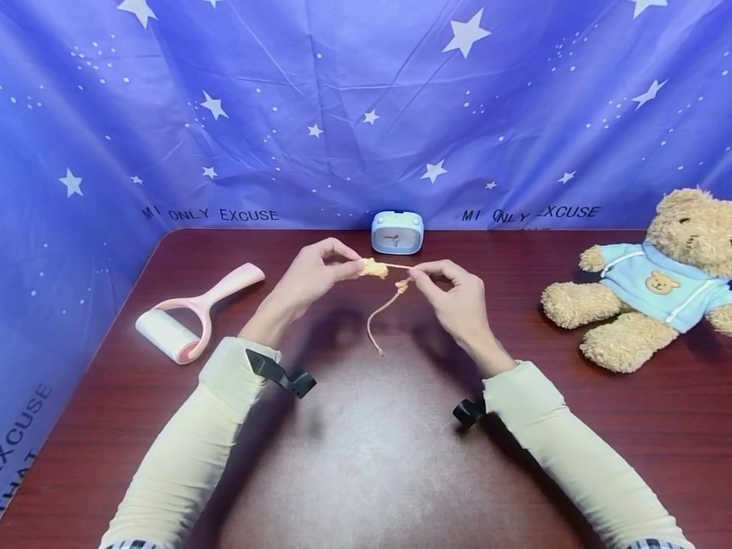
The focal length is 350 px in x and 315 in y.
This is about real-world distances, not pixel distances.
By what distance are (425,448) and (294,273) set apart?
0.967 ft

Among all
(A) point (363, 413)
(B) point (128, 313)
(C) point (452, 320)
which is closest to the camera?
(C) point (452, 320)

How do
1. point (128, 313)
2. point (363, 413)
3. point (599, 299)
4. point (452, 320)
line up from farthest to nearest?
point (128, 313) > point (599, 299) > point (363, 413) > point (452, 320)

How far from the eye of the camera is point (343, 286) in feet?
2.003

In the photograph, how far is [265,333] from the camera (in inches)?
14.84

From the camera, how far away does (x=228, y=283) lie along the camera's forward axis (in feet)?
1.876

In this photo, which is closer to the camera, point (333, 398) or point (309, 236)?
point (333, 398)

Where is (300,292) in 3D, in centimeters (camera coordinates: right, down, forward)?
(-7.2, 2.2, 39.4)

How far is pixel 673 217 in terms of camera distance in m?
0.489

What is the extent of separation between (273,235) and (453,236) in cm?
37.4

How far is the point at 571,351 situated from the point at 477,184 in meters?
0.333

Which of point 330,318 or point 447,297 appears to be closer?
point 447,297

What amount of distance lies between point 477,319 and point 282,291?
0.223 metres

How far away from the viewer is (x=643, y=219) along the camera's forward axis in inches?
25.87

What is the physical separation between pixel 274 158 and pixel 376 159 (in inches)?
6.19

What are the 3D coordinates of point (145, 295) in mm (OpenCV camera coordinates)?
(-374, 39, 604)

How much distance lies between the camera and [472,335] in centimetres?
40.6

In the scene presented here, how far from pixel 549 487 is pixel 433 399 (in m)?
0.166

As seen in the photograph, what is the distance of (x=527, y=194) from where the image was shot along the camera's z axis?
25.06 inches

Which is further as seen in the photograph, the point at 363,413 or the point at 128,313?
the point at 128,313

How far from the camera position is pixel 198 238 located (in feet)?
2.389

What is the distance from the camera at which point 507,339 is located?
0.543 meters

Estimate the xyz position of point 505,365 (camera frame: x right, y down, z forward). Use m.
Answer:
(0.156, 0.112, 0.393)
